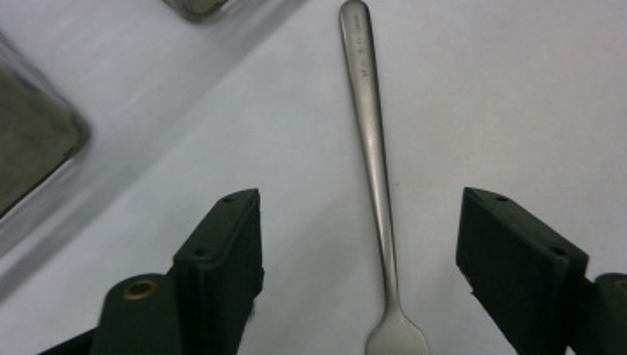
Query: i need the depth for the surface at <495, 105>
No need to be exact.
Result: 155mm
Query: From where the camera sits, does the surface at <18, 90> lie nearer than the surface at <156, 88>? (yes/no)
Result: Yes
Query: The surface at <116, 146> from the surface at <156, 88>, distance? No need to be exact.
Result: 28mm
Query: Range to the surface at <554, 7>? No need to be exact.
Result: 166mm
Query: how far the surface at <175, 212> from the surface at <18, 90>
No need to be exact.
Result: 61mm
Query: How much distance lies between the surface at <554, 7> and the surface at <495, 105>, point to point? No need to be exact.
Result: 57mm
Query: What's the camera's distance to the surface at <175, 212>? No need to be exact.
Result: 147mm
